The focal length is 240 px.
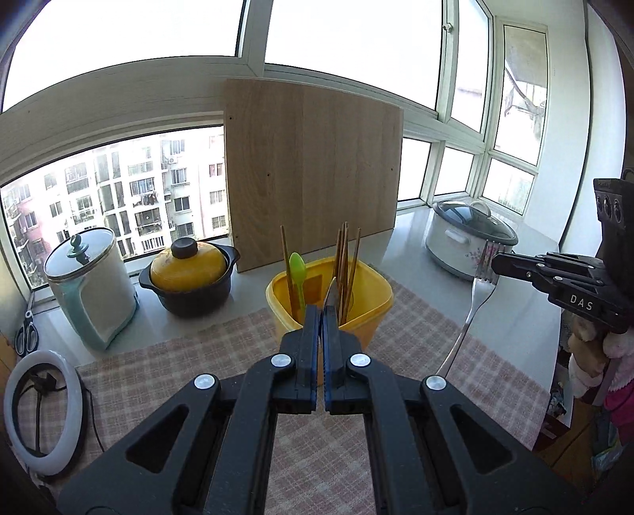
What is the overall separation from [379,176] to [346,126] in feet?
0.639

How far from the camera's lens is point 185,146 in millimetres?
451

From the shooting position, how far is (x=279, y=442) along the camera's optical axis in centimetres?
23.0

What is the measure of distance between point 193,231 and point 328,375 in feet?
1.932

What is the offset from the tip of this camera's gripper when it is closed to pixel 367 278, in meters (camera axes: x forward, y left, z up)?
(0.205, -0.069, -0.005)

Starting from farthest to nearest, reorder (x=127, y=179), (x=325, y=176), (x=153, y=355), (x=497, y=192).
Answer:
(x=497, y=192), (x=325, y=176), (x=127, y=179), (x=153, y=355)

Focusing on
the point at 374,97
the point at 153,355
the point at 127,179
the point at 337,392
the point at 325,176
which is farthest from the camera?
the point at 374,97

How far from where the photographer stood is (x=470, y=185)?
146.9 cm

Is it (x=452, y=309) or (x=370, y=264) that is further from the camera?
(x=370, y=264)

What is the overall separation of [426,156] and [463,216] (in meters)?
0.573

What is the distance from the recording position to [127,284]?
34.9cm

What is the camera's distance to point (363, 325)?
0.257 meters

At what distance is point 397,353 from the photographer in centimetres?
37.3

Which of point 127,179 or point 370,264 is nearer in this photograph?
point 127,179

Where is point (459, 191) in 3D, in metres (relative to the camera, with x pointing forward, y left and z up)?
(1.458, -0.983, 0.408)

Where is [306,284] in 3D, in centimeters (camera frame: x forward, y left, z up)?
(33.9, 1.6, -4.8)

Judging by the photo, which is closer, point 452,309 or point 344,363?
point 344,363

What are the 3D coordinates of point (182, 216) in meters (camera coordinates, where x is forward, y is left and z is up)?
(0.525, 0.332, 0.082)

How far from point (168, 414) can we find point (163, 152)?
547 millimetres

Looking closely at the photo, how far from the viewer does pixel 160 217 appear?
1.611ft

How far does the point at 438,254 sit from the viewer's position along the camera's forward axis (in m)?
0.606

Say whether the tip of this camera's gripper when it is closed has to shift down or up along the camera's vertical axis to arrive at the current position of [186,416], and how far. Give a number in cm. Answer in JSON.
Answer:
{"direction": "down", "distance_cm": 1.7}

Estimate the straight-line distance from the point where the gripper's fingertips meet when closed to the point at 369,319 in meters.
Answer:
0.145

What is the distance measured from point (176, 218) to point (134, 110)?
0.286m

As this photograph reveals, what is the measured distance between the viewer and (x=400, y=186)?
1.012 metres

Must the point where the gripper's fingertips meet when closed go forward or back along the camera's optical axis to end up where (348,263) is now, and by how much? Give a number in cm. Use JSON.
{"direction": "forward", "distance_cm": 21.7}

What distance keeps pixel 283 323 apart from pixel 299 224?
364mm
